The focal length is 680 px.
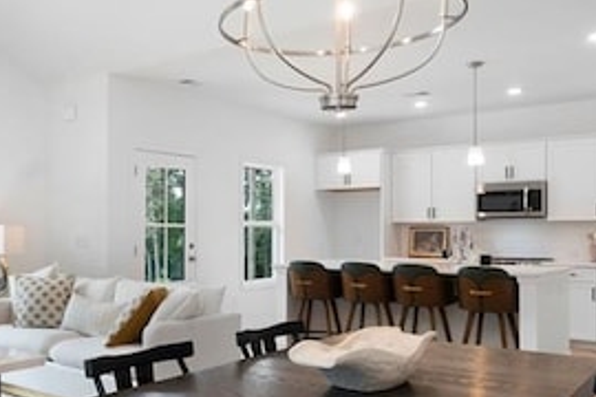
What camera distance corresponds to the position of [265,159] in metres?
8.31

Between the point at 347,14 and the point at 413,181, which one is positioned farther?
the point at 413,181

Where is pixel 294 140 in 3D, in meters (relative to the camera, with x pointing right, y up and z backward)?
(-0.09, 0.72, -8.83)

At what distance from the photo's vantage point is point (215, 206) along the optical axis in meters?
7.53

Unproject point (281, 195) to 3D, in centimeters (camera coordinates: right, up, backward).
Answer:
(-25, 3, -863)

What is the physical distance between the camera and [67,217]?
6.52 metres

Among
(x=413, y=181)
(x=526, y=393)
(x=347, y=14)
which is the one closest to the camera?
(x=526, y=393)

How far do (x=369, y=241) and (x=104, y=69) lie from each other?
4.49 m

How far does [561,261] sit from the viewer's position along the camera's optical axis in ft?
26.4

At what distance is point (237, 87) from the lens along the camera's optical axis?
23.3ft

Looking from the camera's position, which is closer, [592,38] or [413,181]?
[592,38]

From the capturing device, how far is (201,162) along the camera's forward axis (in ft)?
24.1

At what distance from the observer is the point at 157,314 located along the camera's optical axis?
433 centimetres

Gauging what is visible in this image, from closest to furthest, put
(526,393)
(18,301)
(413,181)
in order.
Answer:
(526,393) → (18,301) → (413,181)

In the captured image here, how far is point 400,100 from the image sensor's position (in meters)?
7.77

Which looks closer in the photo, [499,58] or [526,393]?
[526,393]

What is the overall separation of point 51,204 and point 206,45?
2.41 metres

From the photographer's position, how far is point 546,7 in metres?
5.02

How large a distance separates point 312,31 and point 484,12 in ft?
3.90

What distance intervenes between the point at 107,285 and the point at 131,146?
1760mm

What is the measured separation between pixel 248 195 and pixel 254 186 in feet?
0.57

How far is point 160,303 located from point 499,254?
5093 mm

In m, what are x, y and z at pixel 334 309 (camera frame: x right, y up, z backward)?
(0.31, -1.05, -6.40)
